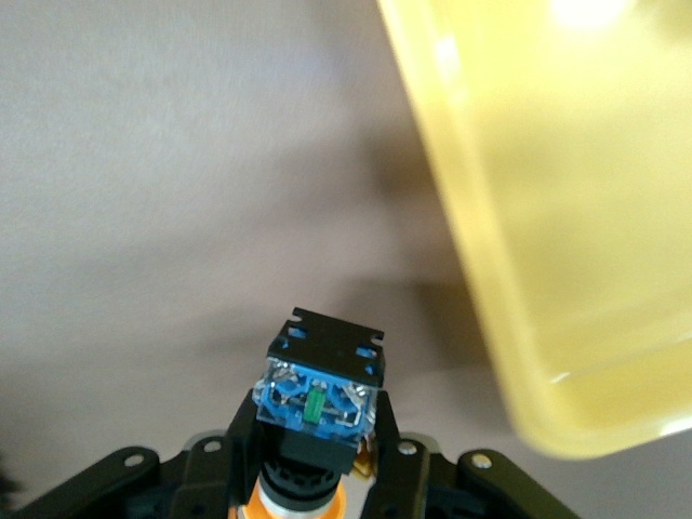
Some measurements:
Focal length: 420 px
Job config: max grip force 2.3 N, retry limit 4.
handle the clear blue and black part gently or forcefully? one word Gently
In this picture, how far from the camera is the spot at pixel (431, 115) (inches)? 5.8
Which is further into the scene, the spot at pixel (239, 243) or the blue joystick module near (317, 416)? spot at pixel (239, 243)
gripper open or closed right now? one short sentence It's closed on the blue and black part.
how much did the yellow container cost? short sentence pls I can't tell its price from a photo.
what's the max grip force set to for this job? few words 2.3 N
What's the depth to the spot at pixel (10, 227) (inches)? 7.3
